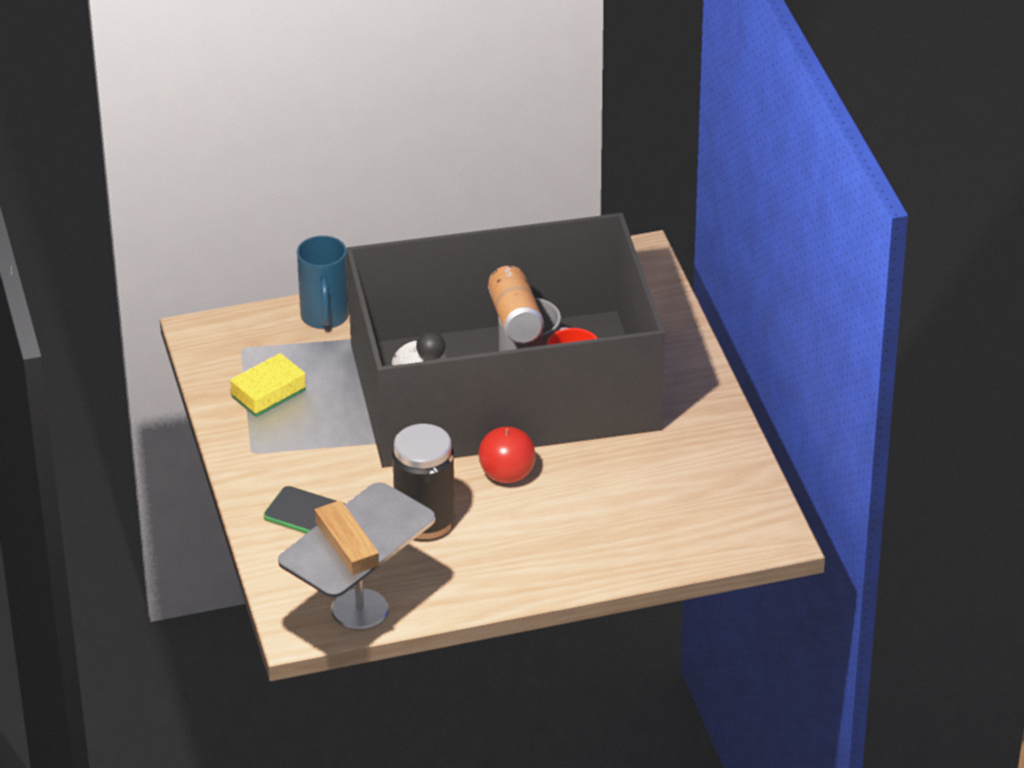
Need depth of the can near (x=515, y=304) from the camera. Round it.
approx. 16 feet
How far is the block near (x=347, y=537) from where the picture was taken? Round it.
approx. 15 feet
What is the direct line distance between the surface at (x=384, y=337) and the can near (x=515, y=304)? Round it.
approx. 1 foot
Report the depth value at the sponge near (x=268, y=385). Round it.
approx. 16 feet
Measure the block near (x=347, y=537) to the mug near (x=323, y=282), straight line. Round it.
approx. 2 feet
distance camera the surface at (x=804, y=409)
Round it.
approx. 16 feet
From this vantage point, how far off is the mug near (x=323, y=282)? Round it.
approx. 16 feet
